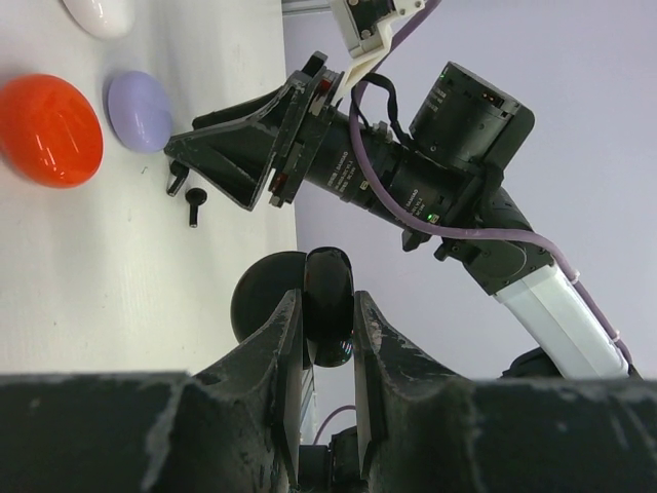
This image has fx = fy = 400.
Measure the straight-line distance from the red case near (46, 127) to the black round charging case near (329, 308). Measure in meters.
Close to 0.140 m.
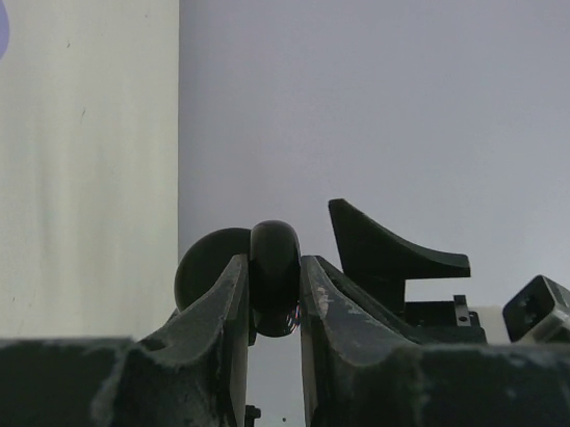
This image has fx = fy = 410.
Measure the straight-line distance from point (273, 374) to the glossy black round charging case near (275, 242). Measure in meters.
Close to 0.736 m.
